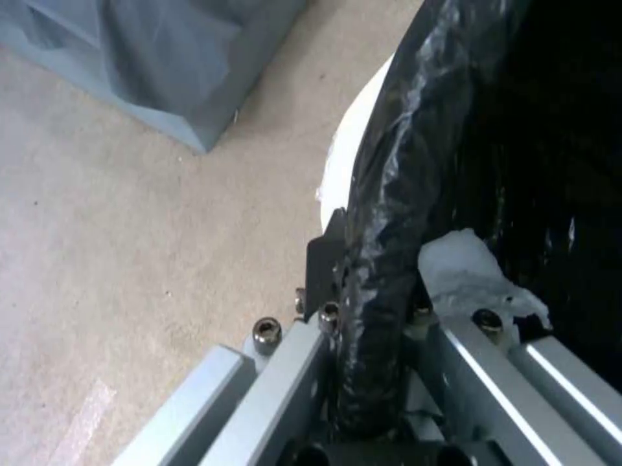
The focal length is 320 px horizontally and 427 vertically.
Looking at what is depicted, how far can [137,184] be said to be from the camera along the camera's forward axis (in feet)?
2.091

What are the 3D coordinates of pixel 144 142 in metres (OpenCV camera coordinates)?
(-0.360, -0.153, 0.679)

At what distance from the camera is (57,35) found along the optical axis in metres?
0.492

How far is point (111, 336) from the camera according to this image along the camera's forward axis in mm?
522

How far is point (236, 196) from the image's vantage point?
551 millimetres

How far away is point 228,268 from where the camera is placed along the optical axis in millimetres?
504

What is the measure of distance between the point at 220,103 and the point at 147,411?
39.9 cm

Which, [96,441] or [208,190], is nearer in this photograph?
[96,441]

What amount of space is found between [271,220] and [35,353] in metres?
0.458

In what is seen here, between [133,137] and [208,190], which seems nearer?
[208,190]

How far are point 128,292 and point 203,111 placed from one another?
0.270 meters

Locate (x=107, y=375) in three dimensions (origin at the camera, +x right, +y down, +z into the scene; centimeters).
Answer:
(-32.3, 16.6, 49.8)

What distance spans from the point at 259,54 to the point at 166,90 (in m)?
0.227

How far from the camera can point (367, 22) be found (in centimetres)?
61.8

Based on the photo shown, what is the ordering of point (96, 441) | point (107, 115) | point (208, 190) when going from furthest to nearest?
point (107, 115), point (208, 190), point (96, 441)

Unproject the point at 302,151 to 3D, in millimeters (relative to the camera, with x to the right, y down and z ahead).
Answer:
(-14, -109, 546)

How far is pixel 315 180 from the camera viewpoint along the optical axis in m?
0.518

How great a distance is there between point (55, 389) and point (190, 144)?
38.5 centimetres

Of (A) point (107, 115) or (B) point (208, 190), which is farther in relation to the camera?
(A) point (107, 115)

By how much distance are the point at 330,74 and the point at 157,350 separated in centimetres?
46.5

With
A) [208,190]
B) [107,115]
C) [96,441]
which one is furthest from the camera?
[107,115]

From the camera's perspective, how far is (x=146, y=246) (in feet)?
1.873

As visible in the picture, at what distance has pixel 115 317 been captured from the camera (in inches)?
21.04
